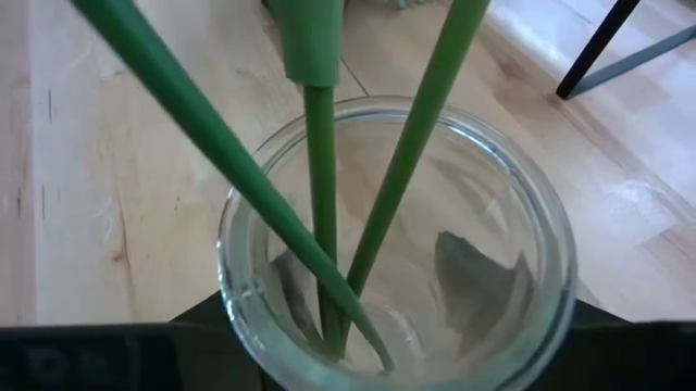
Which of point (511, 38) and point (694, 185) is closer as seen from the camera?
point (694, 185)

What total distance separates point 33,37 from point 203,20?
0.14m

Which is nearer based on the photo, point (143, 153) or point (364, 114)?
point (364, 114)

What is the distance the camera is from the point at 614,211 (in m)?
0.23

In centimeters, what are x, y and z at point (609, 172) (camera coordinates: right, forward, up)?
(18.1, 24.1, 1.5)

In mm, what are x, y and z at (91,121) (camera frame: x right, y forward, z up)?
(-184, 254, 53)

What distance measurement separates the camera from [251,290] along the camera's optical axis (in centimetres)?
6.9

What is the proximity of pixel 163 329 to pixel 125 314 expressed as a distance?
7.83 inches

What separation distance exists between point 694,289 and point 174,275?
0.30 meters

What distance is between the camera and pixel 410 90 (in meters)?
0.27

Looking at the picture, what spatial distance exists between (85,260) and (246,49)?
19.4 cm

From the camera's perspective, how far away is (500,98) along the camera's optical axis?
0.27 meters

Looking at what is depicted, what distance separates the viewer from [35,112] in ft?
0.83

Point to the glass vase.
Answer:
(397, 255)

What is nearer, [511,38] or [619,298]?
[619,298]

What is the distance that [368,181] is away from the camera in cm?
22.6

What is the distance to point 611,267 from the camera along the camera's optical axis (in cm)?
20.9

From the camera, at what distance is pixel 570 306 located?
6.2cm
